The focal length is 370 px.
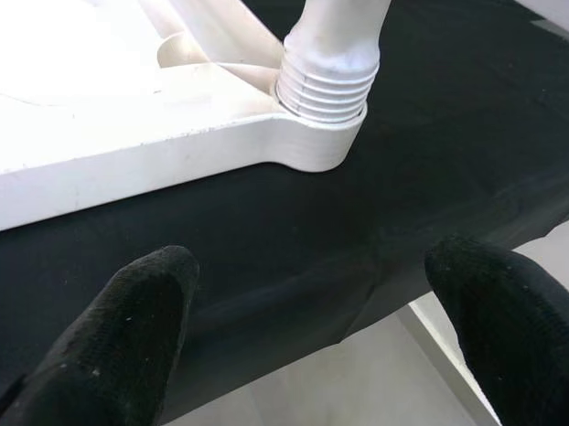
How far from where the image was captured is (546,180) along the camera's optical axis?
0.972ft

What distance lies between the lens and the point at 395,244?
8.94 inches

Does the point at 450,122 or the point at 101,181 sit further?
the point at 450,122

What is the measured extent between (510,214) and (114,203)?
27.4 centimetres

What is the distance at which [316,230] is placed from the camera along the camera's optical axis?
223 mm

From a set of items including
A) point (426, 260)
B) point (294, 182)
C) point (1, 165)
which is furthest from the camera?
point (294, 182)

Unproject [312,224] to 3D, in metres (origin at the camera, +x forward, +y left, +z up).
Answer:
(0.225, -0.017, -0.007)

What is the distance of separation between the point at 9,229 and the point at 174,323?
6.44 inches

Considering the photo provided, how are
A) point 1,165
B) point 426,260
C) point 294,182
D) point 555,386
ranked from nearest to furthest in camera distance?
point 555,386 → point 426,260 → point 1,165 → point 294,182

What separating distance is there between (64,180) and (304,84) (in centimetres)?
13.3

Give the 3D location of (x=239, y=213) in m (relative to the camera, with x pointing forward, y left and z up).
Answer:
(0.220, 0.027, 0.000)

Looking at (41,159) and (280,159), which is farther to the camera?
(280,159)

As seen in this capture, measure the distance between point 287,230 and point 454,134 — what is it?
0.19 m

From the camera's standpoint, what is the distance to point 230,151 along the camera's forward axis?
224 millimetres

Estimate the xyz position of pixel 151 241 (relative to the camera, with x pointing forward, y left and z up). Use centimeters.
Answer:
(19.9, 7.1, -1.5)

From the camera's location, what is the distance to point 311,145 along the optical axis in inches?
9.12

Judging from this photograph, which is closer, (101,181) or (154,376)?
(154,376)

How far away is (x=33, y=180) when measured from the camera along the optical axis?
0.585ft

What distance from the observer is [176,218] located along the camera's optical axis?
0.690ft

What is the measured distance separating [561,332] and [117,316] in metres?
0.08

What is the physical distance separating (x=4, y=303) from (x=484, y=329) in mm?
192

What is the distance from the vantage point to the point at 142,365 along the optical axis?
0.217 feet

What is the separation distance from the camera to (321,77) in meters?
0.20
